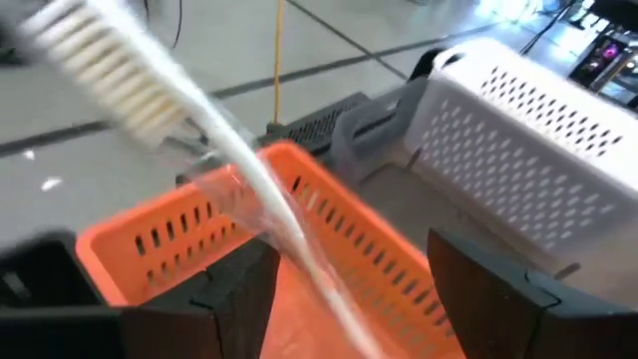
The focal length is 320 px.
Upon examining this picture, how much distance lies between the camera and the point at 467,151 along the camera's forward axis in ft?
0.87

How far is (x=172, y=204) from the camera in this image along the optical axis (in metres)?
0.15

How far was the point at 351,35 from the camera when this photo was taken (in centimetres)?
273.5

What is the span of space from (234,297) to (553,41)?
16.647ft

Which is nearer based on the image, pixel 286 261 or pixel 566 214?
pixel 286 261

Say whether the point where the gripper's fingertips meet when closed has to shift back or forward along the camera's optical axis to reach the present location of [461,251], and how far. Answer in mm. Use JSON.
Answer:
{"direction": "back", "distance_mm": 25}

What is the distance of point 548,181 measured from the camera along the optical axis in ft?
0.77

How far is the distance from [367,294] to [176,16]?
2.50 metres

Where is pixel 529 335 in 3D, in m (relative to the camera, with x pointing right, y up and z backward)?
(0.040, -0.029, -0.061)

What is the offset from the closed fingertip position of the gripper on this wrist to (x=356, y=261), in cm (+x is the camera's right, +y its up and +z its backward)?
(0.9, -2.5, -7.2)

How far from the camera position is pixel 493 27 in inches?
161.03

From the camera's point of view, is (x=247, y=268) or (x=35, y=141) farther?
(x=35, y=141)

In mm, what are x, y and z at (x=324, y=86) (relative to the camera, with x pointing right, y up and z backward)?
(18, 611, -2043)

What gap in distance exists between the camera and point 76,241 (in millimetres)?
120

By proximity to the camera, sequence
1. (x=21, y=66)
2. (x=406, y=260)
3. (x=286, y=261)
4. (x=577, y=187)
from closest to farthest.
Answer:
(x=406, y=260), (x=286, y=261), (x=577, y=187), (x=21, y=66)

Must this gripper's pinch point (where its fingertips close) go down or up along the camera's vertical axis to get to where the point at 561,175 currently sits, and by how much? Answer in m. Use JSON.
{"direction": "up", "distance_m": 0.025}

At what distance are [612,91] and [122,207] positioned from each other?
408.4cm

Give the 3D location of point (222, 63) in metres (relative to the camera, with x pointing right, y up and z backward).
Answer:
(-0.589, 0.711, -1.915)

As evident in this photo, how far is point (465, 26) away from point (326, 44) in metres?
2.29

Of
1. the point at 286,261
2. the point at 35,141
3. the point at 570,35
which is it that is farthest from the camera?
the point at 570,35

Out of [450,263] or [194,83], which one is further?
[194,83]

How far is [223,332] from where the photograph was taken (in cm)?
6.3

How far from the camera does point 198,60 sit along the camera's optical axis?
187.3 centimetres

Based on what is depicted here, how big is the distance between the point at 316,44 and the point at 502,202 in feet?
7.95

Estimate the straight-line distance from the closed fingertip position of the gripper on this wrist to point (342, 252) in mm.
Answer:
79

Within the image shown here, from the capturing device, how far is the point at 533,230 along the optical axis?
25.6 cm

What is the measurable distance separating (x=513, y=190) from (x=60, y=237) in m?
0.28
